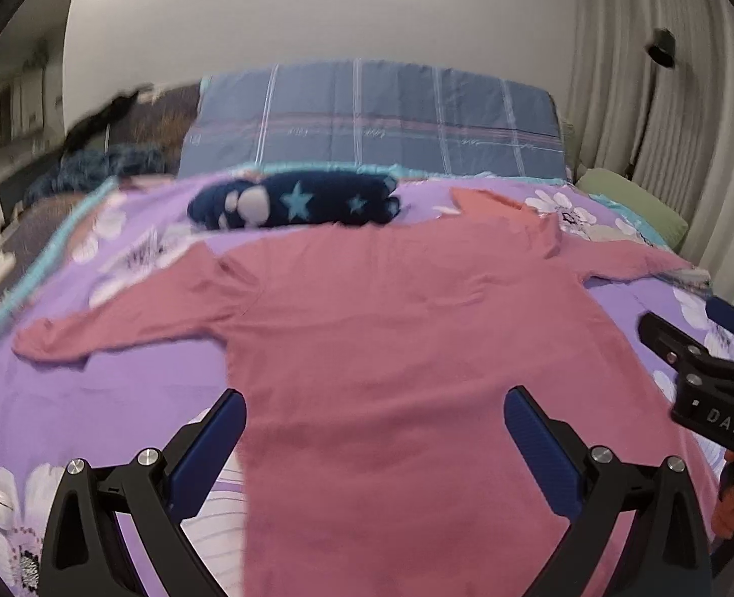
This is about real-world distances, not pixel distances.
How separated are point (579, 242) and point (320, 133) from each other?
0.818 m

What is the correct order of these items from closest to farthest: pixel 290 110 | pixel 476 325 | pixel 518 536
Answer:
pixel 518 536, pixel 476 325, pixel 290 110

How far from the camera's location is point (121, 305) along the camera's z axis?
0.298 metres

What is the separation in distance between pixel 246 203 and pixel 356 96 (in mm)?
733

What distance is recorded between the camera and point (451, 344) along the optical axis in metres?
0.264

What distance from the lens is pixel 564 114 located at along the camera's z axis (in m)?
1.216

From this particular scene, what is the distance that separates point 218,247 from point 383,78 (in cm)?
93.9

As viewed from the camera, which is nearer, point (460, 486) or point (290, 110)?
point (460, 486)

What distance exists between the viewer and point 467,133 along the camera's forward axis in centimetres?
99.7

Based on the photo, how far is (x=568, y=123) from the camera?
1.075m

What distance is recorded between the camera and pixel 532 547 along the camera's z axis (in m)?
0.123

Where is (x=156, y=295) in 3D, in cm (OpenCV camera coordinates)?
(-24.7, -0.4, 30.2)

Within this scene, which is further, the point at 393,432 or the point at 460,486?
the point at 393,432

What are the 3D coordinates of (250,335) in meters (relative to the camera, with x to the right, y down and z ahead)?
(-0.104, 0.033, 0.261)

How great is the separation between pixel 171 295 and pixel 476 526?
0.357 m

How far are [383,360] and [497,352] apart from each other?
0.103 metres

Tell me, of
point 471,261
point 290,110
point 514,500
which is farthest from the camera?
point 290,110

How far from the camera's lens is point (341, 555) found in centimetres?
12.9

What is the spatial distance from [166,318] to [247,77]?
42.04 inches

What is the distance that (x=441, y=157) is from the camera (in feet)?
3.211

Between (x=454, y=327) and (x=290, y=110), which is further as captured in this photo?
(x=290, y=110)

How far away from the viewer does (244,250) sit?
1.232 feet

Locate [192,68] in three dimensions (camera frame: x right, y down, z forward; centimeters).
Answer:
(-74.8, -96.5, 87.6)
